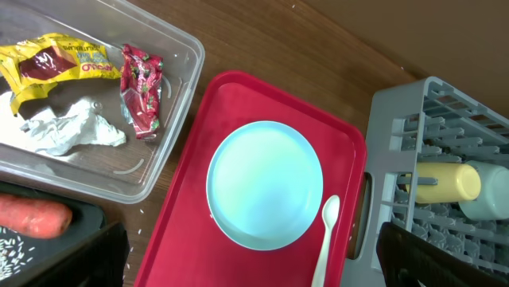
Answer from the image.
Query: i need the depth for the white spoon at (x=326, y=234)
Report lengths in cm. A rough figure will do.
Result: roughly 42 cm
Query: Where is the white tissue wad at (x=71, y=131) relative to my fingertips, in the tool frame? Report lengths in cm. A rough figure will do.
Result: left by 21 cm, down by 4 cm and forward by 20 cm
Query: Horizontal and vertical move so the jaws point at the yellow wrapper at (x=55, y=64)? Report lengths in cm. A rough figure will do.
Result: left by 21 cm and up by 3 cm
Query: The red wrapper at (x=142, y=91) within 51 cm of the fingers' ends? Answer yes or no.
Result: yes
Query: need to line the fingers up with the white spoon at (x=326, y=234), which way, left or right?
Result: right
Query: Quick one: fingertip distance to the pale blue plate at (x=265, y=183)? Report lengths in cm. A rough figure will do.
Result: roughly 30 cm
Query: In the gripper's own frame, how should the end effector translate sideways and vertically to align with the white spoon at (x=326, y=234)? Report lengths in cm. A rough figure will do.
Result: right by 12 cm and down by 24 cm
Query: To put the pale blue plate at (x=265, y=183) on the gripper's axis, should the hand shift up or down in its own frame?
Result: down
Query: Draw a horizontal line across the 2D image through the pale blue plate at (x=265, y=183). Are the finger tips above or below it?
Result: below
